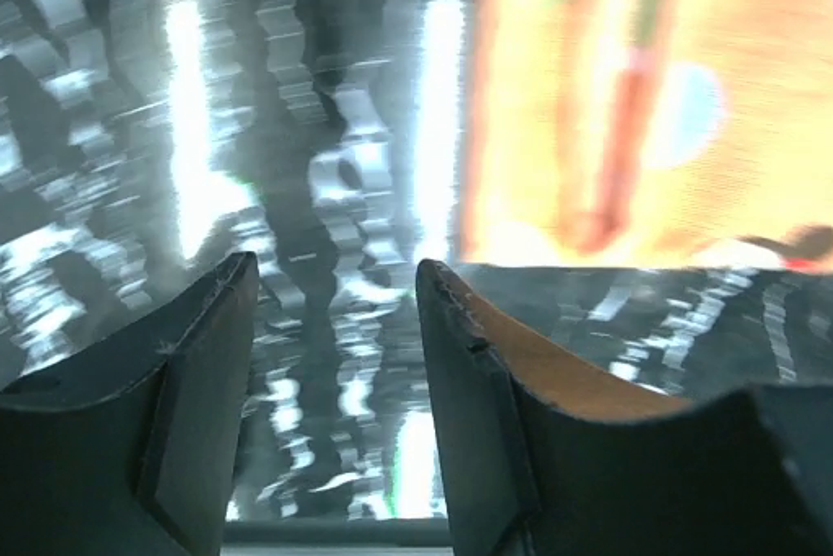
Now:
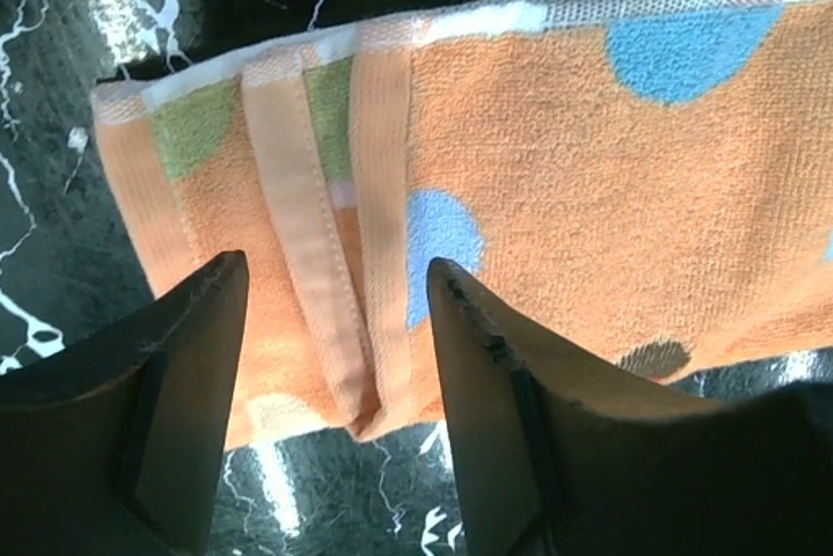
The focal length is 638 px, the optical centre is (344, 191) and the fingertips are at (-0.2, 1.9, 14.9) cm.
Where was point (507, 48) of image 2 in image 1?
out of view
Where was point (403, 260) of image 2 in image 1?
[659, 118]
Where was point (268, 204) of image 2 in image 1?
[581, 58]
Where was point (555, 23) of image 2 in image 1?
out of view
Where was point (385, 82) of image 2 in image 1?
out of view
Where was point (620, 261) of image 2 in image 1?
[815, 141]
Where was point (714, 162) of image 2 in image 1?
out of view
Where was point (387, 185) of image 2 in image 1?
[669, 56]
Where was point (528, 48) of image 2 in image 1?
out of view
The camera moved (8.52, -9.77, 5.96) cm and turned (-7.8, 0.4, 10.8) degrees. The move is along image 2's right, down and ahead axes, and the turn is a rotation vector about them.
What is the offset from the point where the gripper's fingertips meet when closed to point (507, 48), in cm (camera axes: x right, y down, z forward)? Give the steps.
In image 1: out of view, so can't triangulate
Depth ≈ 14.2 cm
Right of the camera = (x - centre x) · depth / focal length = (507 - 344) · 14.2 / 638 = 3.6 cm
Down from the camera = (y - centre y) · depth / focal length = (48 - 191) · 14.2 / 638 = -3.2 cm
Offset = (right, down, depth) - fingertips = (3.6, -3.2, 14.2) - (-0.2, 1.9, 14.9) = (3.8, -5.1, -0.7) cm
Is that point where the fingertips would close? no
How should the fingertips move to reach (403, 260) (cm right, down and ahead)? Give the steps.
In image 1: (659, 118)
Lens distortion: small
Corrected for the turn = (659, 118) rotated by (7.8, -0.4, -10.8) degrees = (635, -31)
Parallax in y = -31 - 260 = -291 px
Pixels from centre = -31 - 191 = -222 px
Depth = (focal length · move down - pixels from centre · move ahead) / parallax = (638 · (-9.77) - (-222) · 5.96) / (-291) = (-6233.26 - (-1323.12)) / (-291) = -4910.14 / (-291) = 16.9 cm
Right of the camera = (x - centre x) · depth / focal length = (403 - 344) · 16.9 / 638 = 1.6 cm
Down from the camera = (y - centre y) · depth / focal length = (260 - 191) · 16.9 / 638 = 1.8 cm
Offset = (right, down, depth) - fingertips = (1.6, 1.8, 16.9) - (-0.2, 1.9, 14.9) = (1.8, -0.1, 2.0) cm
Is that point where the fingertips would close? maybe
